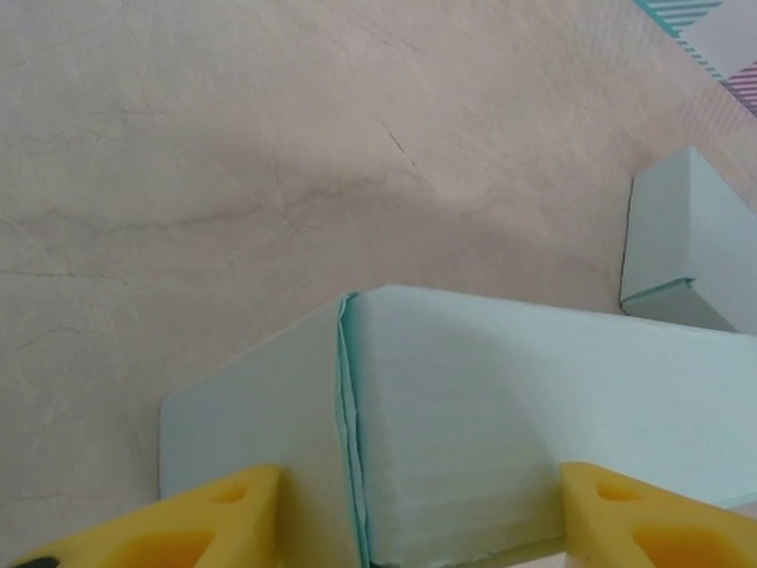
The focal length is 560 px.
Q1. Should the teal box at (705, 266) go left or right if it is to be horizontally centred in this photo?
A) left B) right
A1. A) left

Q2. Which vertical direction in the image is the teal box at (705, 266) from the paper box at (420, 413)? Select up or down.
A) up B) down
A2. A) up

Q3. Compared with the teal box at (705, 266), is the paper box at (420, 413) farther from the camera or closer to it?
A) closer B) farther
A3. A) closer

